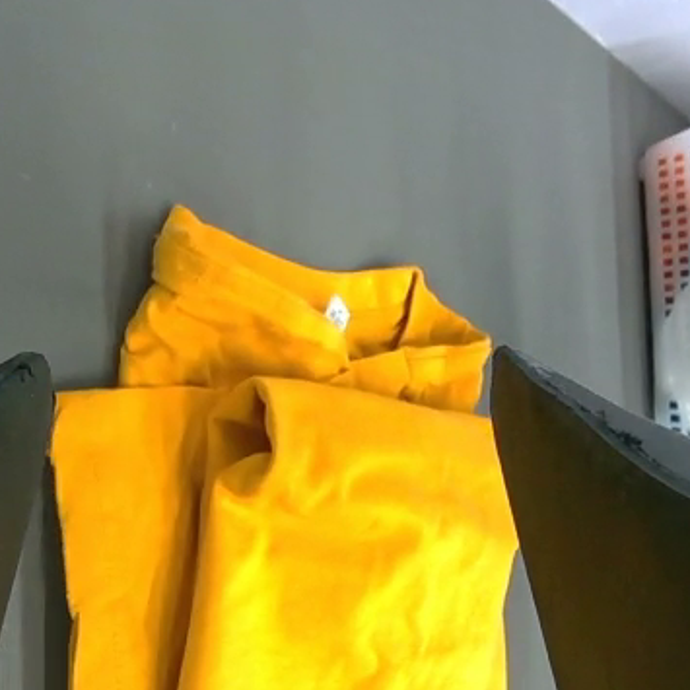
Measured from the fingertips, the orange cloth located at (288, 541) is 10.8cm away.
